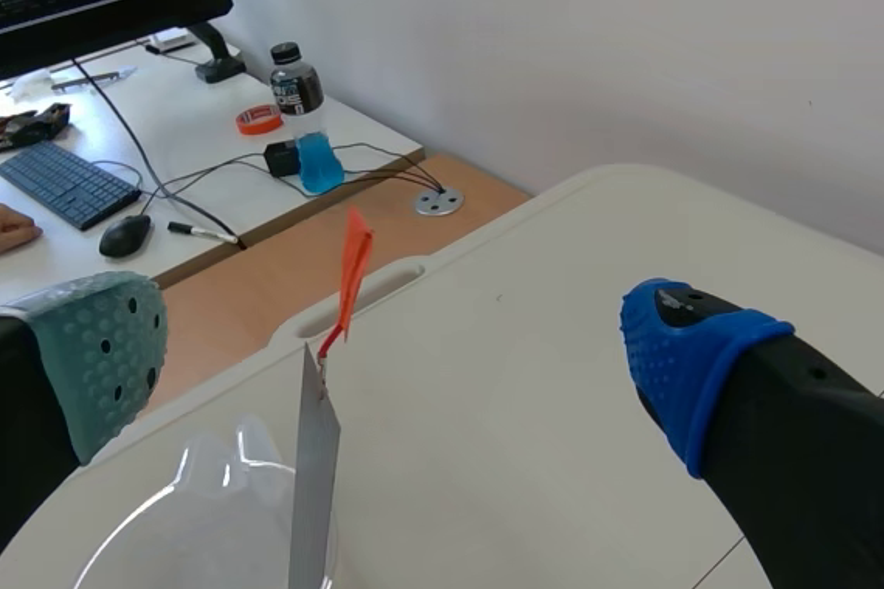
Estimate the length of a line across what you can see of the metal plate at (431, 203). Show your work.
True span ≈ 7.3 cm
Edges: (414, 201), (462, 201)
Apparent span = 462 − 414 = 48 px
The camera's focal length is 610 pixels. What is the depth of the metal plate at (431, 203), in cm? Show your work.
Depth = focal length × true span / apparent span = 610 × 7.3 / 48 = 92.8 cm
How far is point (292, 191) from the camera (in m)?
0.956
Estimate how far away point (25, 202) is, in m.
1.050
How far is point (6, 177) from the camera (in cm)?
111.8
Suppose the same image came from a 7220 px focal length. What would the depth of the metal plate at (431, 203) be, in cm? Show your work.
Depth = focal length × true span / apparent span = 7220 × 7.3 / 48 = 1098.0 cm
